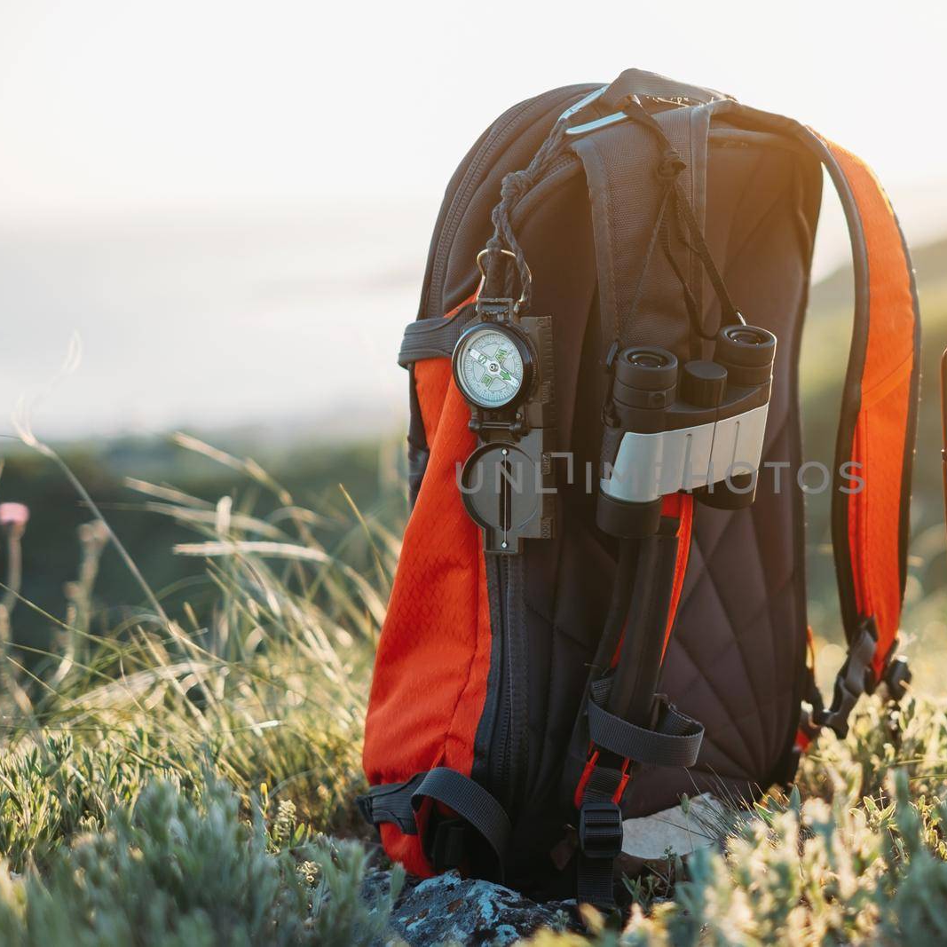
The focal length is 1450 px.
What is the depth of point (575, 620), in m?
0.861
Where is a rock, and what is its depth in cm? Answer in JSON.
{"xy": [677, 830], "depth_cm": 89.0}
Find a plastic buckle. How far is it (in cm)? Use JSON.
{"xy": [852, 681], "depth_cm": 93.2}
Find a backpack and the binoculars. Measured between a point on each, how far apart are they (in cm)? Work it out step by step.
Backpack: at (627, 485), depth ≈ 79.1 cm
Binoculars: at (682, 429), depth ≈ 80.1 cm
Gap across the image ≈ 4.3 cm
Depth gap = 80.1 - 79.1 = 1.0 cm
Total distance = √(gap across the image² + depth gap²) = √(4.3² + 1.0²) = 4.4 cm
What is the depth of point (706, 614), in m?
0.949
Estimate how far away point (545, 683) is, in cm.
85.1
